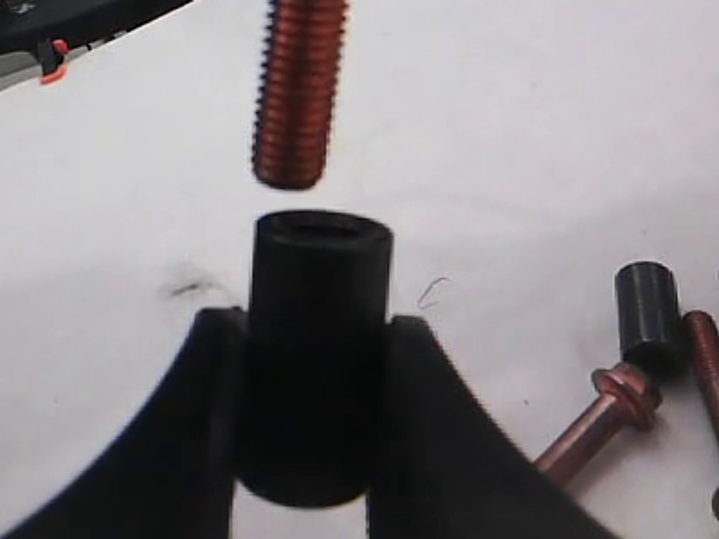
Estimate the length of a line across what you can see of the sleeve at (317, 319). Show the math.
Actual size ≈ 3.7 cm
Endpoints: (298, 508), (329, 212)
Size in the image = √((329 − 298)² + (508 − 212)²) = 298 px
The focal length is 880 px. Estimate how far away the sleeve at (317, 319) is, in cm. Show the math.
Distance = focal length × actual size / size in the image = 880 × 3.7 / 298 = 10.9 cm
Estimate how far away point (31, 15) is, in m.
1.926
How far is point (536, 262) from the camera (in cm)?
31.5
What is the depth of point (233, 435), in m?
0.113
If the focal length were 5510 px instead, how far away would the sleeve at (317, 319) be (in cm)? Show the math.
Distance = focal length × actual size / size in the image = 5510 × 3.7 / 298 = 68.4 cm
